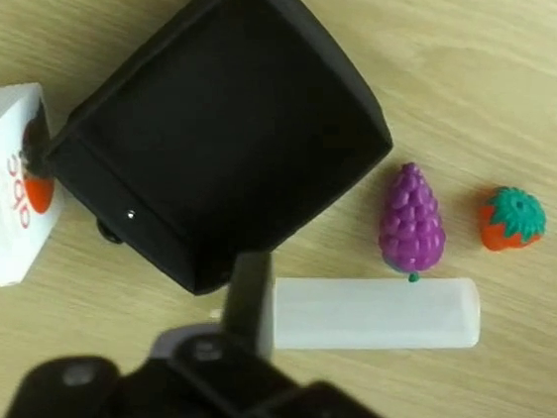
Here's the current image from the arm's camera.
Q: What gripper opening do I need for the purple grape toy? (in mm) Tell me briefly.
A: I'd put it at 42 mm.
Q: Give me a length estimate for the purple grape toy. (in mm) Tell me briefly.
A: Probably 68 mm.
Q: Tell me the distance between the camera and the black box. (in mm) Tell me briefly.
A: Roughly 489 mm.
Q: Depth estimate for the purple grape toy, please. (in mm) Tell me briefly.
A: The camera is 491 mm from the purple grape toy.
